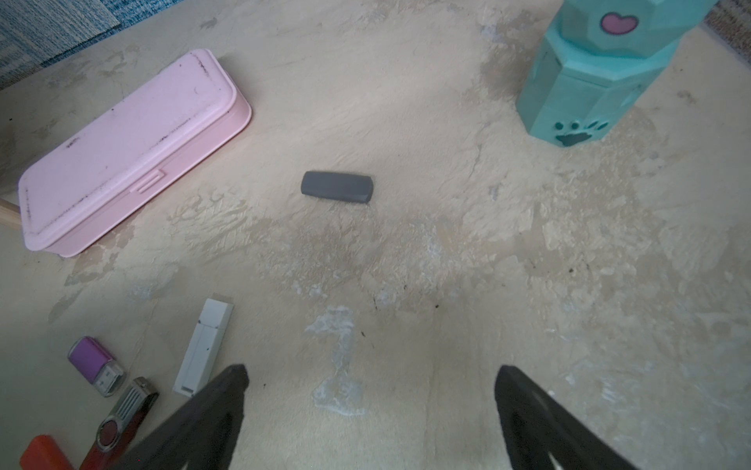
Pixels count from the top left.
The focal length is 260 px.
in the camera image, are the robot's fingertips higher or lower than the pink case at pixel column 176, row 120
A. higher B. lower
B. lower
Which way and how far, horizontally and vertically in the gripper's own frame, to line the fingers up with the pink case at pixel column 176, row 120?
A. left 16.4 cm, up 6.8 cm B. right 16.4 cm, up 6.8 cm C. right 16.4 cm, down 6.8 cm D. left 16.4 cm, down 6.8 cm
A. left 16.4 cm, up 6.8 cm
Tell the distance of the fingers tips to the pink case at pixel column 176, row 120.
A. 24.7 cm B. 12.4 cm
A. 24.7 cm
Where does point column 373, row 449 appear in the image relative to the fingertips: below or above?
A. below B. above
A. below
